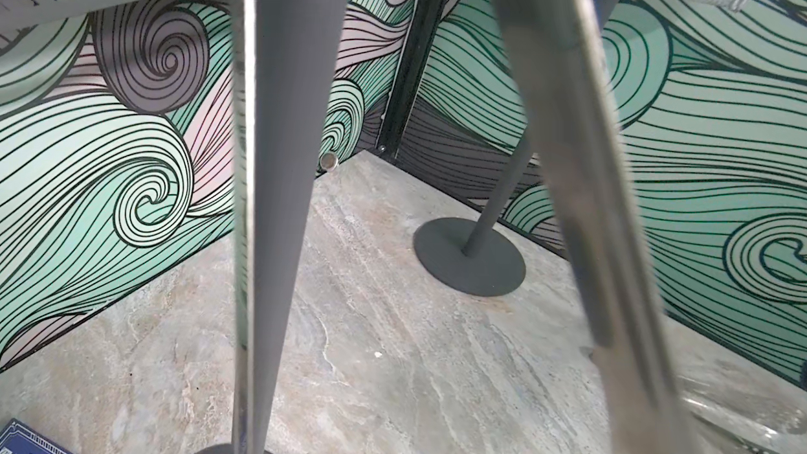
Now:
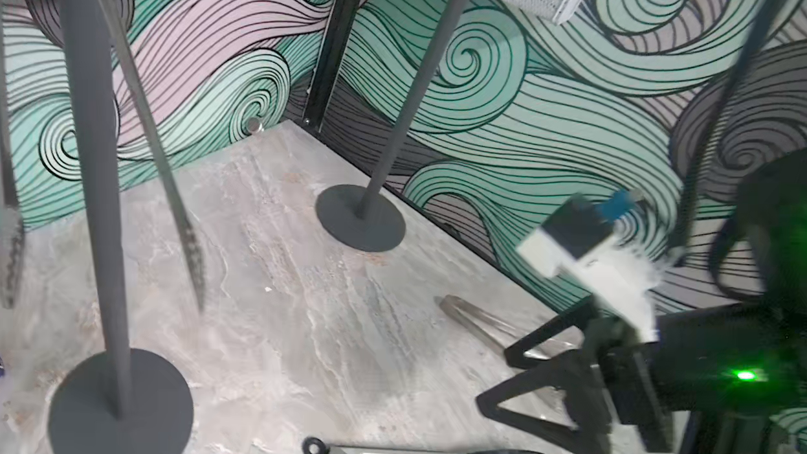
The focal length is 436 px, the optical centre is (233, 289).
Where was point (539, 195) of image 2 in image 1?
[696, 211]
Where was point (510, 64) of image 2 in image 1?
[647, 62]
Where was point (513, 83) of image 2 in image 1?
[652, 84]
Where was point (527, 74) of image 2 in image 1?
[671, 72]
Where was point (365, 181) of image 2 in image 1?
[471, 213]
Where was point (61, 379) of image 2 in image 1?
out of view
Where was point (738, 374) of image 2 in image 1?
out of view
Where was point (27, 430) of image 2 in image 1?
out of view
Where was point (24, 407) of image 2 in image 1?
out of view
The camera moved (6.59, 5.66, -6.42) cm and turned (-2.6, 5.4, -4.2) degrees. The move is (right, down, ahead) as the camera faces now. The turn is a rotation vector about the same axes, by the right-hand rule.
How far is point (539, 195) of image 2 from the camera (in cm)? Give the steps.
In image 1: (696, 211)
Lens distortion: small
With the camera's turn undone = (696, 211) rotated by (2.6, -5.4, 4.2) degrees = (624, 228)
Disparity in x = 624 - 539 = 85 px
Pixels from centre = 624 - 233 = 391 px
Depth = (focal length * move right - pixels from centre * move ahead) / disparity = (436 * 6.59 - 391 * (-6.42)) / 85 = (2873.24 - (-2510.22)) / 85 = 5383.46 / 85 = 63.3 cm
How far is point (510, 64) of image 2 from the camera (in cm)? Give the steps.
In image 1: (647, 62)
Lens distortion: small, but non-square pixels can throw off triangulation
Depth ~ 60.2 cm
